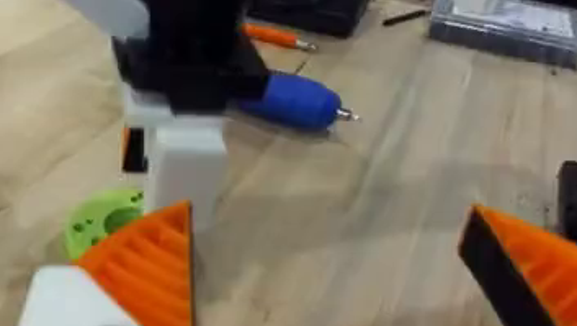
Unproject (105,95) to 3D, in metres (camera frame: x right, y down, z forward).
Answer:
(-0.185, -0.068, 0.585)

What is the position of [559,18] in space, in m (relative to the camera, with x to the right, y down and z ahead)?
(0.364, -0.195, 0.897)

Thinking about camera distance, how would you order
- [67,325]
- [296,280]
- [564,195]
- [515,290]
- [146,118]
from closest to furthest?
1. [67,325]
2. [515,290]
3. [146,118]
4. [296,280]
5. [564,195]

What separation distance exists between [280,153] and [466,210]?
162mm

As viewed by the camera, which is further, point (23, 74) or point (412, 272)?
point (23, 74)

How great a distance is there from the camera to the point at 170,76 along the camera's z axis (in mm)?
260

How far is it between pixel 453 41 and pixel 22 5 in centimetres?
57.4

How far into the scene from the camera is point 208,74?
26.4 centimetres

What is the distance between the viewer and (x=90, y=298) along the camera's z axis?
0.448 ft

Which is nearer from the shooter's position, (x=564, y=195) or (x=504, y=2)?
(x=564, y=195)

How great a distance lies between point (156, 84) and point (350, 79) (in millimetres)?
467

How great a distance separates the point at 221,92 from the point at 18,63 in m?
0.438

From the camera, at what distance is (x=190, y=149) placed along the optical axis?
0.953 feet

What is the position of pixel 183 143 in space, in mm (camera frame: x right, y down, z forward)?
(-51, -10, 289)

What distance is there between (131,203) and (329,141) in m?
0.226

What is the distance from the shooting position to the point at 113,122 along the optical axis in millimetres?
545

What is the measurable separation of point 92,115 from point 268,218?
0.209 meters

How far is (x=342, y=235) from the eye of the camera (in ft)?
1.517

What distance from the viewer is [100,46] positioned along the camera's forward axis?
68.2 cm

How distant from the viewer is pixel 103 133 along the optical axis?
0.526m

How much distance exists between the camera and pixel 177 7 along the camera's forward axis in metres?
0.263

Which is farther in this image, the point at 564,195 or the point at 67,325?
the point at 564,195

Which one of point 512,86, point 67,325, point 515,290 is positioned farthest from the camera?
point 512,86
